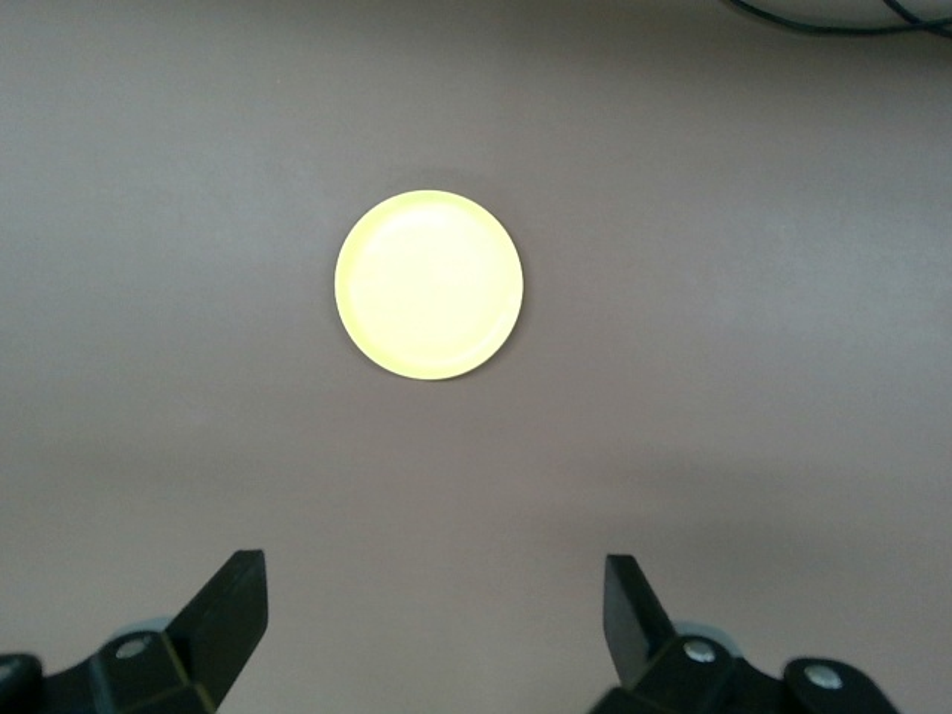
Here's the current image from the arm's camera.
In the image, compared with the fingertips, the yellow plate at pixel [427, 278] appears higher.
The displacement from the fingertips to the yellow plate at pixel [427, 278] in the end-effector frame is 4 centimeters to the left, 9 centimeters up and 43 centimeters forward.
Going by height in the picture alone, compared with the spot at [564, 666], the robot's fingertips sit higher.
